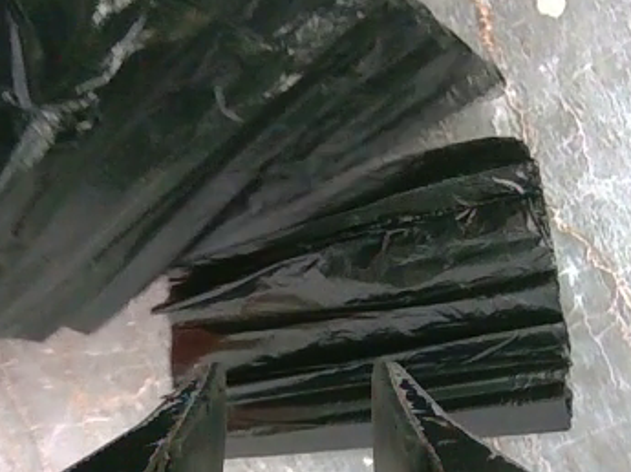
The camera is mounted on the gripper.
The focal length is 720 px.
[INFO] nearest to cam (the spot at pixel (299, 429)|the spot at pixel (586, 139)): the spot at pixel (586, 139)
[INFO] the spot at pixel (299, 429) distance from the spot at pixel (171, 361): 48mm
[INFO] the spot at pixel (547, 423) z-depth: 182mm
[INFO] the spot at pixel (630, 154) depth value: 175mm
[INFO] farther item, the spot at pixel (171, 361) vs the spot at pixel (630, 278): the spot at pixel (171, 361)
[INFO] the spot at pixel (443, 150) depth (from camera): 187mm
